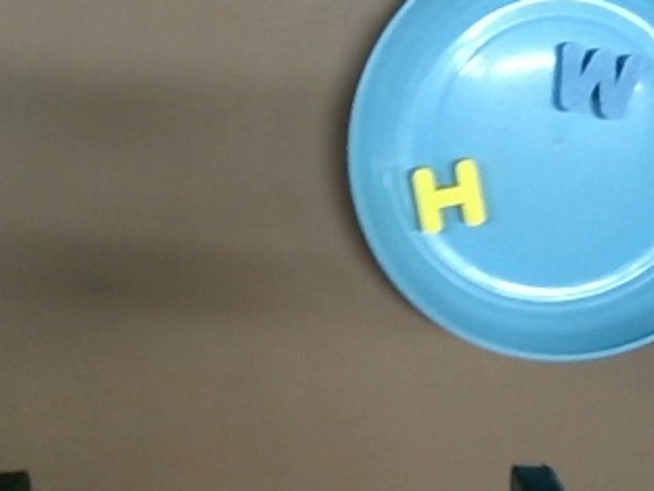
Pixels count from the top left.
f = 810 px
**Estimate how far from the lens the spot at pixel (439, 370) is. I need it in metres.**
0.410

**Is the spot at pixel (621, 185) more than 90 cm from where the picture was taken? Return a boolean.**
false

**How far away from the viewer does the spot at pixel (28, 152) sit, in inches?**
15.1

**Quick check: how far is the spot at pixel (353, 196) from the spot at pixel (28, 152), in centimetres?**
15.8

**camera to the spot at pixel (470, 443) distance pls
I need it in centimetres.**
41.9

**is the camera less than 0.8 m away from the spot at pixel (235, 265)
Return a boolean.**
true

